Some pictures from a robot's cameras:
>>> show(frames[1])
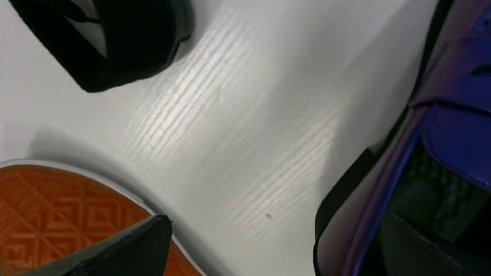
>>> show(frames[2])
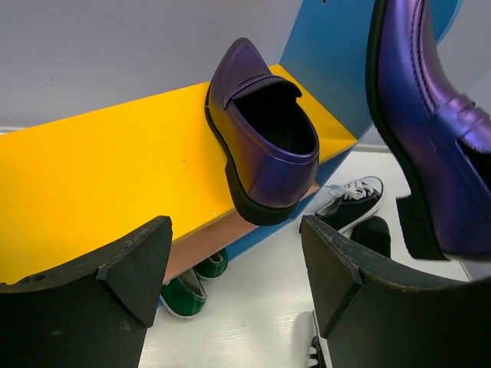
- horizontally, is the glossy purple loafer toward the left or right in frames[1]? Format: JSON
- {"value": "right"}
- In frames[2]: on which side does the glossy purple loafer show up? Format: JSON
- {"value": "right"}
